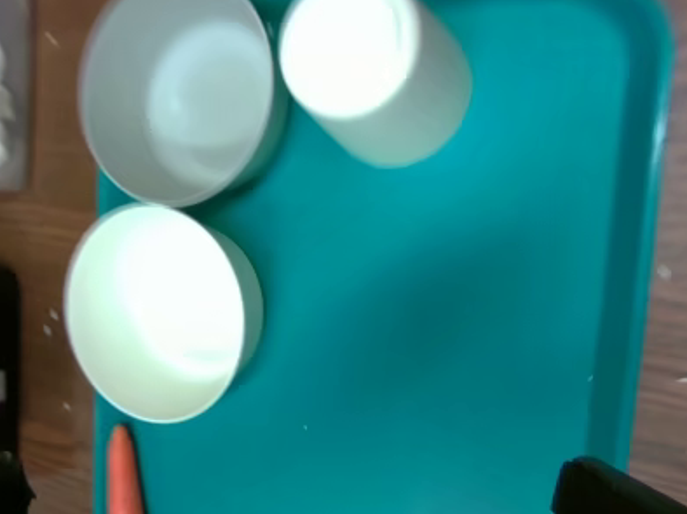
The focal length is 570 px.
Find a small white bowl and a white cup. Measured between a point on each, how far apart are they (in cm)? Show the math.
Small white bowl: at (164, 300), depth ≈ 34.8 cm
White cup: at (374, 65), depth ≈ 21.0 cm
Offset in the image plane ≈ 14.3 cm
Depth offset = 34.8 − 21.0 = 13.8 cm
Distance = √(offset in the image plane² + depth offset²) = √(14.3² + 13.8²) = 19.9 cm
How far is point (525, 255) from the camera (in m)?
0.27
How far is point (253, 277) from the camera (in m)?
0.32
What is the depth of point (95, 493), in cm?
37.8
